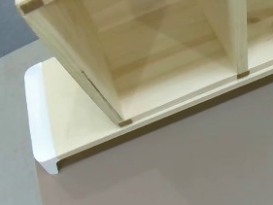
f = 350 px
**Estimate depth: the spot at <50, 77>. Measure in m. Use a full sentence.**
In this image, the depth of the spot at <50, 77> is roughly 0.636 metres.

**How far from the camera would you say the spot at <25, 134> is? Measure in m. Use a full sentence.**
In this image, the depth of the spot at <25, 134> is roughly 0.970 metres.

**Which object has the greater depth, the spot at <57, 70> or the spot at <160, 76>? Use a full sentence.**
As for the spot at <57, 70> and the spot at <160, 76>, the farther away is the spot at <57, 70>.

**I'm checking: the spot at <96, 57> further than 0.3 metres from the camera? True or false?**
True.

**Estimate how far the spot at <25, 134> lies from the spot at <160, 76> in the physical scene. Measure in m. Use a full sentence.**
In the real scene, the spot at <160, 76> and the spot at <25, 134> are separated by 0.572 metres, point to point.

**Need depth of the spot at <92, 173> from the camera. Measure in m. Use a full sentence.**
The spot at <92, 173> has a depth from the camera of 0.577 metres.

**Tell me the distance from the viewpoint to the spot at <66, 132>. Measure in m. Use a full sentence.**
The image puts the spot at <66, 132> at a depth of 0.575 metres.

**Judging from the image, how far is the spot at <57, 70> from the spot at <92, 173>? Measure in m. Use a full sentence.**
The actual distance between the spot at <57, 70> and the spot at <92, 173> is close to 0.199 metres.

